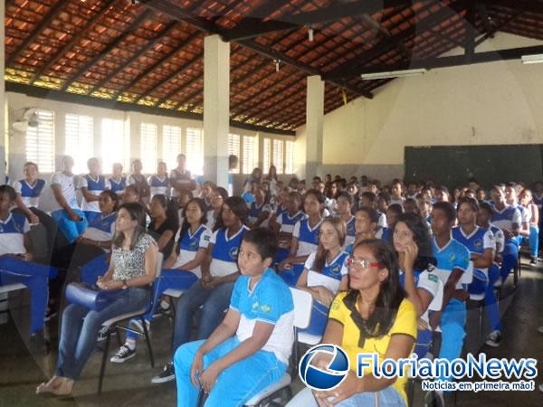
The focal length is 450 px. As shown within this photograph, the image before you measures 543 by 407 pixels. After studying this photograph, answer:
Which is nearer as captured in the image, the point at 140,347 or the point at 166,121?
the point at 140,347

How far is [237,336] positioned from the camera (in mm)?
1997

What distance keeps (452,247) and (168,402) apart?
6.08 feet

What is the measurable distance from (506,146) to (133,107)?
8996mm

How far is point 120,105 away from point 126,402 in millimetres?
7609

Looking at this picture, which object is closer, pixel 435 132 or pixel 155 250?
pixel 155 250

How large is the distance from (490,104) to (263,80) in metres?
5.91

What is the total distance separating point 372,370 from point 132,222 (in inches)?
68.9

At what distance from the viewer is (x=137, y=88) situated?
29.2 feet

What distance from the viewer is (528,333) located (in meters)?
3.50

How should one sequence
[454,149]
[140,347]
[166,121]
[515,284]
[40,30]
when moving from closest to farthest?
[140,347], [515,284], [40,30], [166,121], [454,149]

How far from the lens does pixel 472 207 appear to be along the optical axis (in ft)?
11.2

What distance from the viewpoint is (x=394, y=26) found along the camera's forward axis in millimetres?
9586

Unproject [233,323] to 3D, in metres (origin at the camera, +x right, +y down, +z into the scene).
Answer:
(-0.17, 0.54, 2.05)

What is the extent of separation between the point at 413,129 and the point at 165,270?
1092 centimetres

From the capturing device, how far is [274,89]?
1102 cm

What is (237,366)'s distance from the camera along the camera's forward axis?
1836 mm

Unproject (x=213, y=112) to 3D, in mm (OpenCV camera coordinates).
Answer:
(-942, -1467, 7312)

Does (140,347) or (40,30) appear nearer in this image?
(140,347)

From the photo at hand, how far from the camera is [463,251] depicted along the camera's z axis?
2.70m

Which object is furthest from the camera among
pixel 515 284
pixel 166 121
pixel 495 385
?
pixel 166 121

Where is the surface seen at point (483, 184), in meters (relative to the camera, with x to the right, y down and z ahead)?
(5.43, -0.47, 11.59)

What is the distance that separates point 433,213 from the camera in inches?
113
